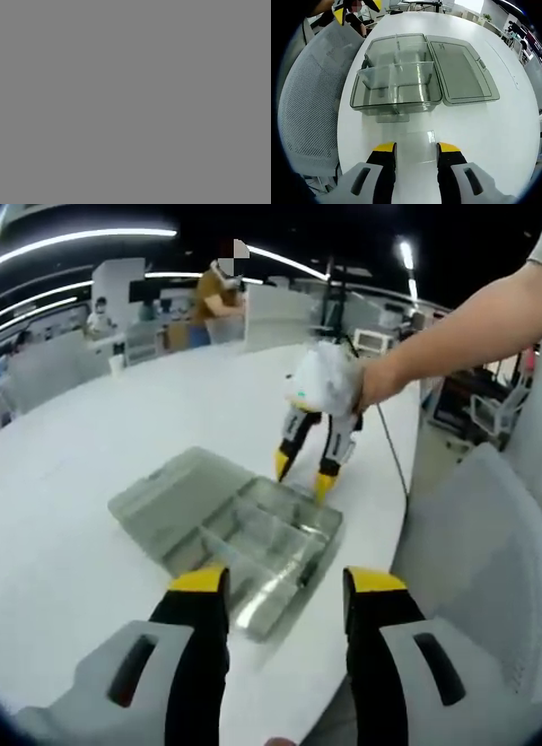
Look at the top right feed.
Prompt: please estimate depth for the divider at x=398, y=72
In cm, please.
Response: Around 12.1 cm.

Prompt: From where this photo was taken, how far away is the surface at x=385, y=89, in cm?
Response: Around 15.4 cm.

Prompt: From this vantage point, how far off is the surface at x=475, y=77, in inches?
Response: Around 5.7 in.

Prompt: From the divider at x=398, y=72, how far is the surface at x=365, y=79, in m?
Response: Around 0.054 m.

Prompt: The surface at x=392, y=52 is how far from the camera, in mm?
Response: Around 190 mm.

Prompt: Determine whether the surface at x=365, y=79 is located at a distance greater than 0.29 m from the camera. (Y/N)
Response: N.

